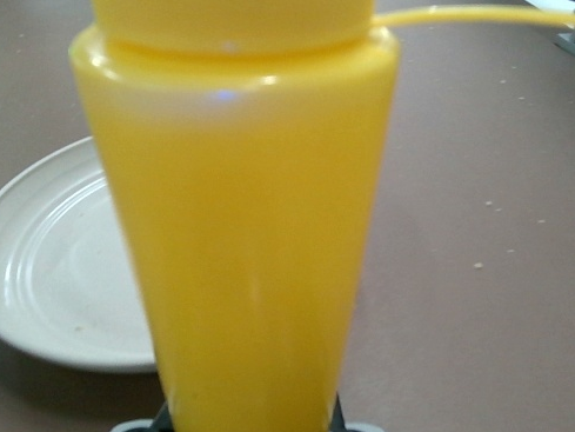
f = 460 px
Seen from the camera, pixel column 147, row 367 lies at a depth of 158 mm.
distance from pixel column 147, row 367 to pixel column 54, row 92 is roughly 349 mm
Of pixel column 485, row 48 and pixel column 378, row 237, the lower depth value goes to pixel column 378, row 237.
